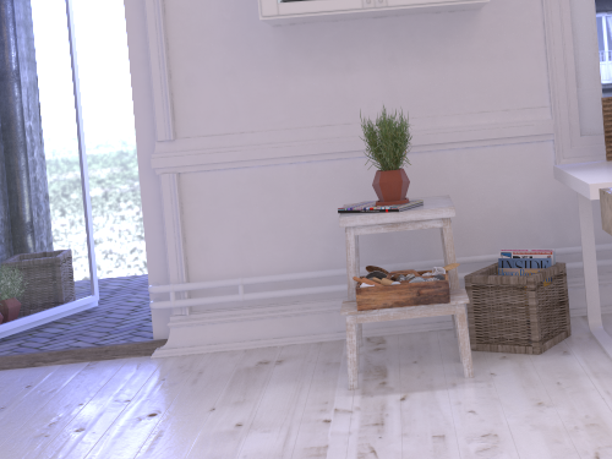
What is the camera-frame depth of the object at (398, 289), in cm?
359.0
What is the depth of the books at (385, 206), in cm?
382.0
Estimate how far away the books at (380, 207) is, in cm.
382.0
